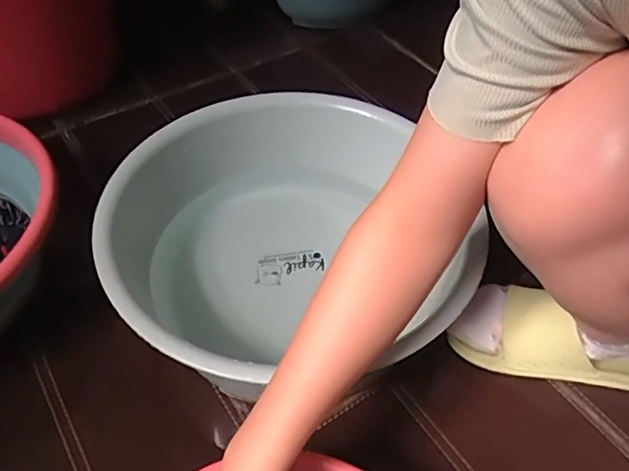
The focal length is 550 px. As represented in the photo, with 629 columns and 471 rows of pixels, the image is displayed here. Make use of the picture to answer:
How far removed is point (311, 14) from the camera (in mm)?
1068

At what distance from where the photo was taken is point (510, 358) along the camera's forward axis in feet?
1.931

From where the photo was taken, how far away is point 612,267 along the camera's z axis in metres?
0.304

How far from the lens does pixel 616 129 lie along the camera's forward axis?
0.875 feet

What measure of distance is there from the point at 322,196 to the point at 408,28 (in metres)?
0.599

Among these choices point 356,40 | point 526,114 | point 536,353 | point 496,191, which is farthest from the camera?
point 356,40

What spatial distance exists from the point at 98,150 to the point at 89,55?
0.200 meters

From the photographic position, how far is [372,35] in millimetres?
1118

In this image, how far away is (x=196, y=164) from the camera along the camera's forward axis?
663 mm

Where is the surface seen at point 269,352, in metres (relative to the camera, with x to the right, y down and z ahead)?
(-0.057, 0.150, 0.699)

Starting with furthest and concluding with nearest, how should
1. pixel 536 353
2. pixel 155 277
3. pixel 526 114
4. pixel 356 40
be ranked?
1. pixel 356 40
2. pixel 155 277
3. pixel 536 353
4. pixel 526 114

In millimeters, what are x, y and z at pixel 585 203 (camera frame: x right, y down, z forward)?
(137, -16, 279)

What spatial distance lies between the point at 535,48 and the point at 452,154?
0.260 feet

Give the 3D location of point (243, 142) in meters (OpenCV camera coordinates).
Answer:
(-0.088, -0.114, 0.675)

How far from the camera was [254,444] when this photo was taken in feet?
1.182

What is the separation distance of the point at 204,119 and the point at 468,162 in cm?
40.5

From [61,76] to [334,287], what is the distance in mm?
817

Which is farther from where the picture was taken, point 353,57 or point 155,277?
point 353,57

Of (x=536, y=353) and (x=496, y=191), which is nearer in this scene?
(x=496, y=191)

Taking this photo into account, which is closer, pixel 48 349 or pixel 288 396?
pixel 288 396

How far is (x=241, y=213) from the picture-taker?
706 mm

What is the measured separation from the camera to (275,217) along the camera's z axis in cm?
71.7

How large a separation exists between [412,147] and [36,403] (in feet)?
1.713
